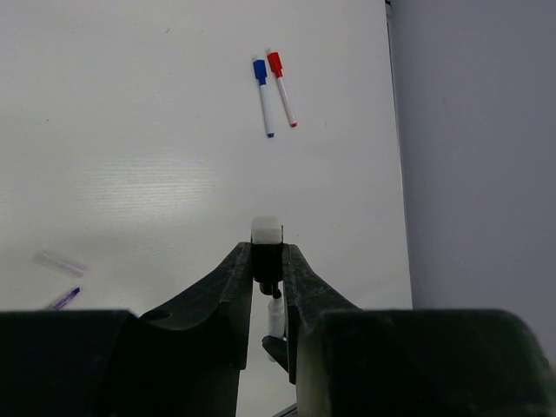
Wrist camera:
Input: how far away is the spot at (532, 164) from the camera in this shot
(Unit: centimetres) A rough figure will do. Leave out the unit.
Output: 55
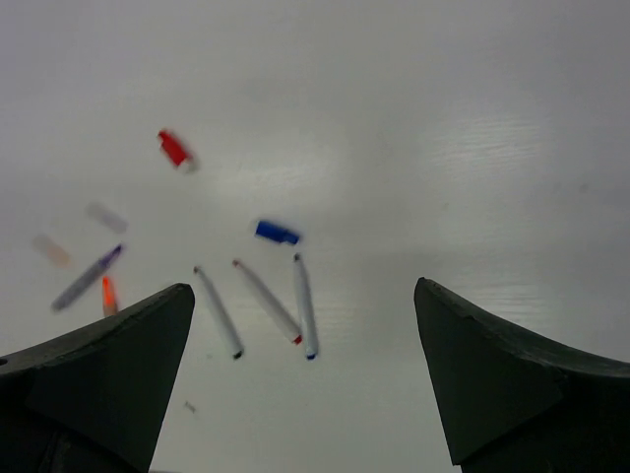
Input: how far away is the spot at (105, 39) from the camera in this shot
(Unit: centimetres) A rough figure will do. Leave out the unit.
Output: 35
